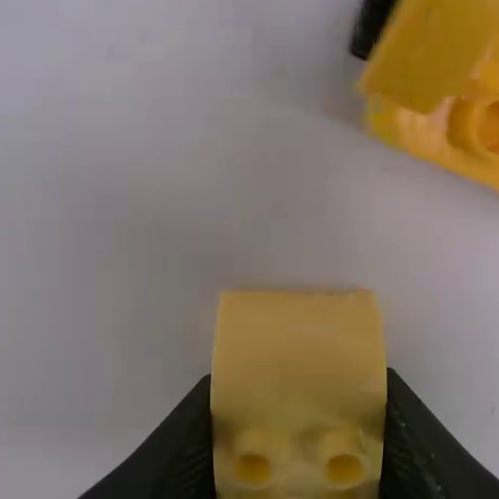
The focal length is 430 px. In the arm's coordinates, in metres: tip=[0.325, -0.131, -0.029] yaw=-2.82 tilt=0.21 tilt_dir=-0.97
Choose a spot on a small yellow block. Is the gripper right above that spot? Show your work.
Small yellow block: at (298, 357)
Spot straight below the gripper: (298, 395)
Error right in the picture ≈ 0.001 m
Error up in the picture ≈ 0.018 m
Picture right, in the arm's axes = (cos(yaw), sin(yaw)) = (cos(-2.82), sin(-2.82)) = (-0.949, -0.316)
Picture up, in the arm's axes = (-sin(yaw), cos(yaw)) = (0.316, -0.949)
Move = error right · picture right + error up · picture up = 0.001 · (-0.949, -0.316) + 0.018 · (0.316, -0.949) = (0.005, -0.017) m
Goal = tip + move = (0.325, -0.131) + (0.005, -0.017) = (0.330, -0.148) m
Length of the move = √(0.005² + (-0.017)²) = 0.018 m
Lined up (within 0.02 m)? 0.018 < 0.02, so yes
